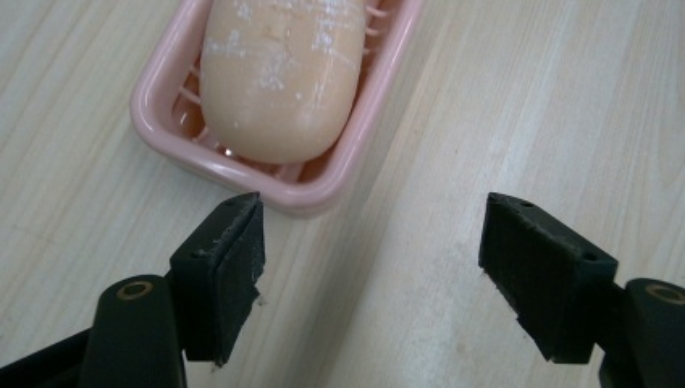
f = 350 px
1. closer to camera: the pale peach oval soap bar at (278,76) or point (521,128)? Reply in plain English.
Between point (521,128) and the pale peach oval soap bar at (278,76), the nearer to the camera turns out to be the pale peach oval soap bar at (278,76).
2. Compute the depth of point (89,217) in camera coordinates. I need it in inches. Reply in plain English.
The distance between the lens and point (89,217) is 5.9 in.
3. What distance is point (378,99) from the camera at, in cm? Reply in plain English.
From the viewpoint of this photo, point (378,99) is 13.3 cm away.
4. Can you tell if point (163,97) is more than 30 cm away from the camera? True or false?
false
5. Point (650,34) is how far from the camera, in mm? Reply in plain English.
The depth of point (650,34) is 180 mm.
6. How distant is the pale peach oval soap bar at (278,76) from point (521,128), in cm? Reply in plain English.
The estimated distance from the pale peach oval soap bar at (278,76) to point (521,128) is 11.9 cm.
